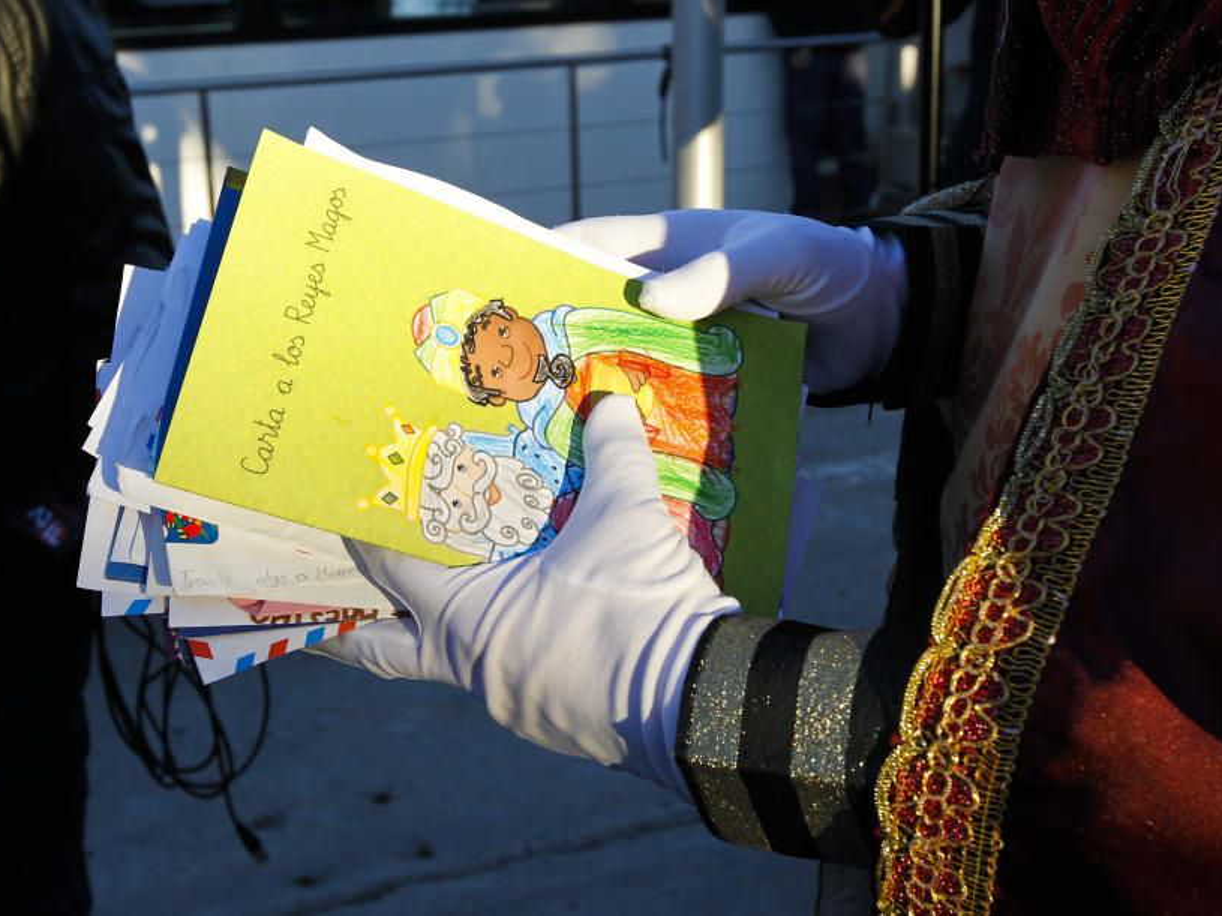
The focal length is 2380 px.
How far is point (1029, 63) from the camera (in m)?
0.82
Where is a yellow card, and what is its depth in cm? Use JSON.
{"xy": [465, 380], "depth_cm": 85.6}
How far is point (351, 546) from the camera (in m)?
0.86
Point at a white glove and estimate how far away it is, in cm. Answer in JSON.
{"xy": [564, 618], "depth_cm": 80.4}
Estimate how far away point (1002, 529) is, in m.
0.74
